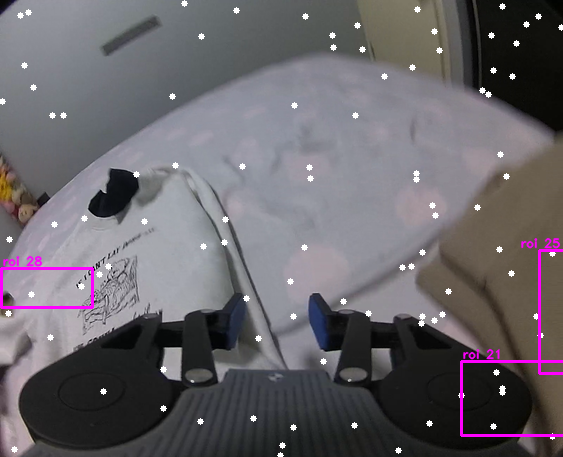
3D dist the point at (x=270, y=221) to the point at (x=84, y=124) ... 198.9 centimetres
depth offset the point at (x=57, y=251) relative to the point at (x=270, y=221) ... 16.0 centimetres
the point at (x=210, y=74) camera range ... 158.0 centimetres
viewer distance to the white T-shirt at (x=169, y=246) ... 32.8 centimetres
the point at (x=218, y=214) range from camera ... 33.9 centimetres
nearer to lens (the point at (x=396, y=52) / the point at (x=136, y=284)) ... the point at (x=136, y=284)
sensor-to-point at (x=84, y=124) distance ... 141.8 centimetres
